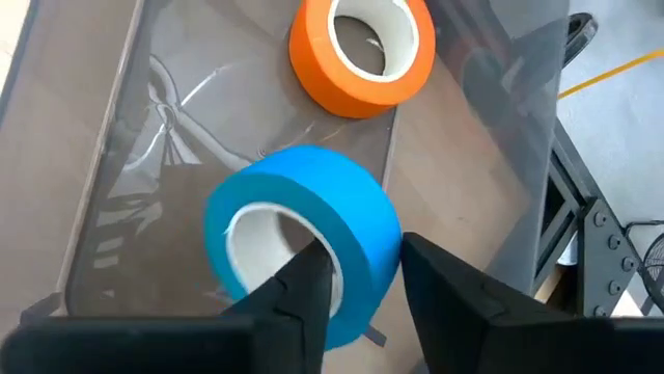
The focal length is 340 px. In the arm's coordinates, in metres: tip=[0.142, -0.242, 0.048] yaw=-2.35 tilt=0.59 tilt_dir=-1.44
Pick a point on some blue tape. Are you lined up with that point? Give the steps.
Blue tape: at (312, 209)
Going straight down, the gripper lands at: (366, 246)
Gap right in the image ≈ -0.023 m
Gap up in the image ≈ 0.011 m
Image right, in the arm's axes = (cos(yaw), sin(yaw)) = (cos(-2.35), sin(-2.35)) = (-0.703, -0.711)
Image up, in the arm's axes = (-sin(yaw), cos(yaw)) = (0.711, -0.703)
Move = gap right × image right + gap up × image up = -0.023 × (-0.703, -0.711) + 0.011 × (0.711, -0.703) = (0.024, 0.009) m
New position = tip + move = (0.142, -0.242) + (0.024, 0.009) = (0.166, -0.233) m
Length of the move = √(0.024² + 0.009²) = 0.026 m
Lined up (within 0.02 m)? 0.026 ≥ 0.02, so no
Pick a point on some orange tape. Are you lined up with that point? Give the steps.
Orange tape: at (358, 52)
Going straight down, the gripper lands at: (366, 246)
Gap right in the image ≈ 0.019 m (measured in the arm's xy plane; from this camera angle, the point appears left of the landing spot)
Gap up in the image ≈ 0.090 m
Image right, in the arm's axes = (cos(yaw), sin(yaw)) = (cos(-2.35), sin(-2.35)) = (-0.703, -0.711)
Image up, in the arm's axes = (-sin(yaw), cos(yaw)) = (0.711, -0.703)
Move = gap right × image right + gap up × image up = 0.019 × (-0.703, -0.711) + 0.090 × (0.711, -0.703) = (0.051, -0.077) m
New position = tip + move = (0.142, -0.242) + (0.051, -0.077) = (0.193, -0.319) m
Length of the move = √(0.051² + (-0.077)²) = 0.092 m
Lined up (within 0.02 m)? 0.092 ≥ 0.02, so no
